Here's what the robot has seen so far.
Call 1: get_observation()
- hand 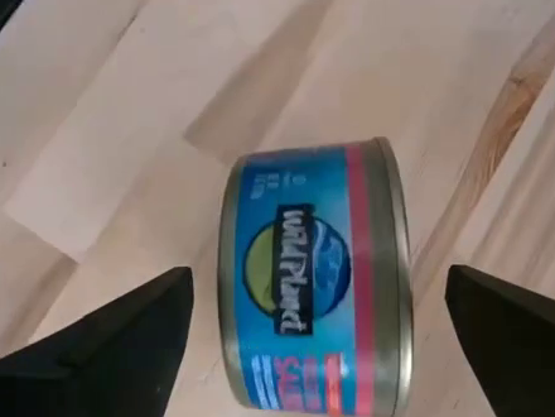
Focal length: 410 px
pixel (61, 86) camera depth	190 millimetres.
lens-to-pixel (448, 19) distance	186 millimetres.
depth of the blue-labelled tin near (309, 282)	94 millimetres.
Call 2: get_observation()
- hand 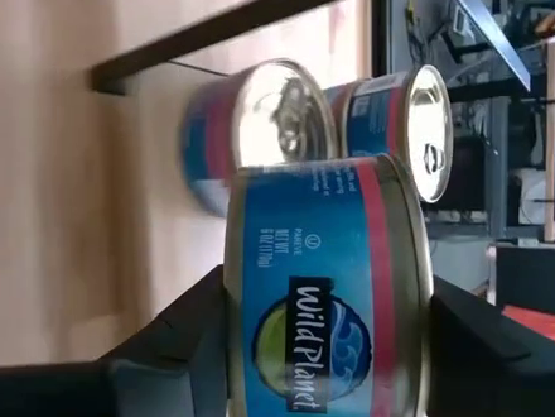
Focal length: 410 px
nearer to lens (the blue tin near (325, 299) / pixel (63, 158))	The blue tin near (325, 299).
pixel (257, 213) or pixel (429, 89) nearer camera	Pixel (257, 213).
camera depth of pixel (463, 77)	3237 millimetres.
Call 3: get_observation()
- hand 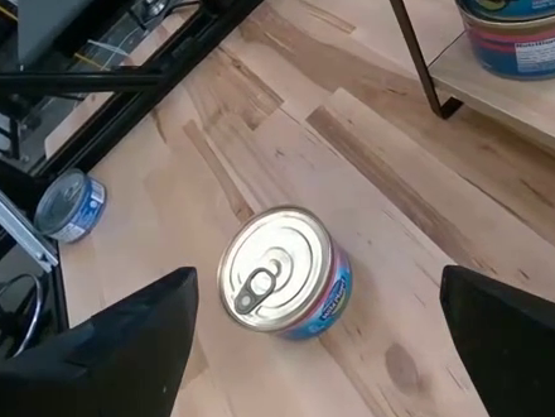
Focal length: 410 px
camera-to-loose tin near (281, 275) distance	251 millimetres.
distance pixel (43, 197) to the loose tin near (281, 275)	394 millimetres.
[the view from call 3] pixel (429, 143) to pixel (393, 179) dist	37 millimetres.
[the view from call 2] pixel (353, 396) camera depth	85 millimetres.
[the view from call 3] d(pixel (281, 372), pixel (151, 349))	215 millimetres.
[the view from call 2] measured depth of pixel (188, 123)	209 millimetres.
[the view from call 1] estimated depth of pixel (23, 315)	177 millimetres.
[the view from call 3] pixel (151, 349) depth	78 millimetres.
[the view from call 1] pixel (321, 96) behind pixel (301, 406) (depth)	80 millimetres.
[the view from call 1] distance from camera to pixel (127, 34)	192 millimetres.
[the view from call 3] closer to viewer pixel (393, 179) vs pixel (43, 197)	Pixel (393, 179).
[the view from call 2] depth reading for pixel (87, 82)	223 millimetres.
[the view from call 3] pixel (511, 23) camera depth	201 millimetres.
